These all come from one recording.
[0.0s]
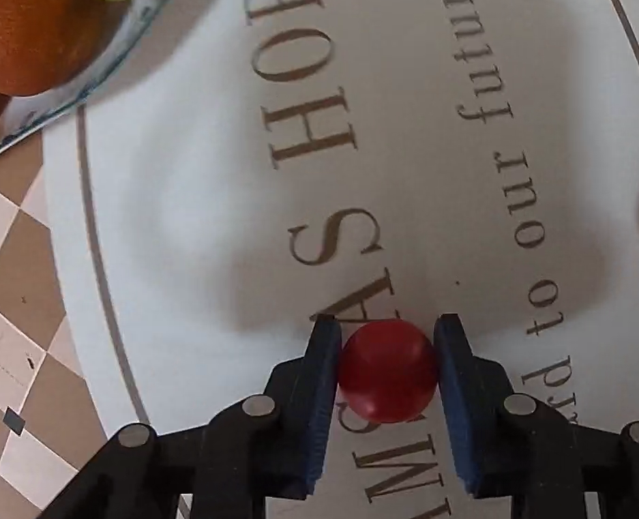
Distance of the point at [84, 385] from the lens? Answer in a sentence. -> The range from the camera to the point at [84, 385] is 5.8in.
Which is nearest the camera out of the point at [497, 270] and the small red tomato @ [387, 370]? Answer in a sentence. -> Of the small red tomato @ [387, 370] and the point at [497, 270], the one nearer the lens is the small red tomato @ [387, 370].
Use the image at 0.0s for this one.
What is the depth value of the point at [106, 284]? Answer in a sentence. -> The range from the camera to the point at [106, 284] is 5.7in.
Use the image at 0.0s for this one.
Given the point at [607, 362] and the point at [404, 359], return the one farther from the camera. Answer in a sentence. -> Depth comparison of the point at [607, 362] and the point at [404, 359]: the farther is the point at [607, 362].
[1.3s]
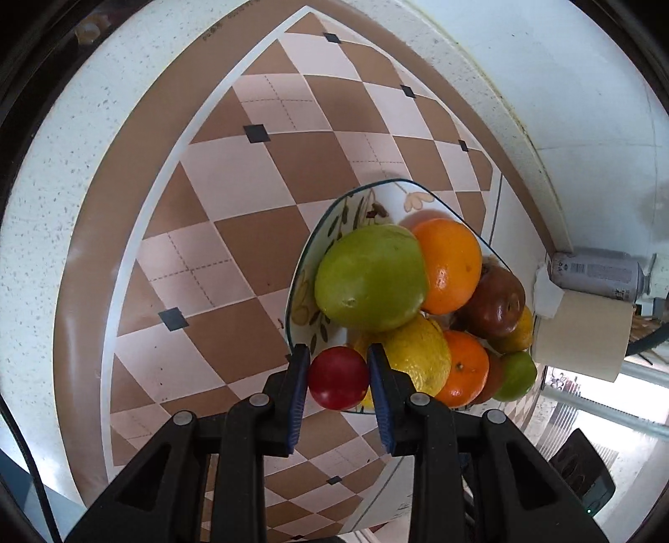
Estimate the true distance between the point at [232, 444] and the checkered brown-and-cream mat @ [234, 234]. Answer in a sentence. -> The point at [232, 444] and the checkered brown-and-cream mat @ [234, 234] are 4.4in apart.
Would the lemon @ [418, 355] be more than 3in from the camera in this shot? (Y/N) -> Y.
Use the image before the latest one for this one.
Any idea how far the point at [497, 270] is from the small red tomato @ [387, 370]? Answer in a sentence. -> The small red tomato @ [387, 370] lies at a distance from the point at [497, 270] of about 2.2in.
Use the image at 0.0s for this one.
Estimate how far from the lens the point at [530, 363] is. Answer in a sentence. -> Relative to the camera, the point at [530, 363] sits at a depth of 5.4in.
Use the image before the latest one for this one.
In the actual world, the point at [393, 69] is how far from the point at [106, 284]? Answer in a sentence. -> Between the point at [393, 69] and the point at [106, 284], the distance is 5.2in.
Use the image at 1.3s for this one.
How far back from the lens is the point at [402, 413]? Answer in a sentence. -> The range from the camera to the point at [402, 413] is 2.8in.
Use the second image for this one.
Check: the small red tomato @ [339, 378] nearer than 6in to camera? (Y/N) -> Y.
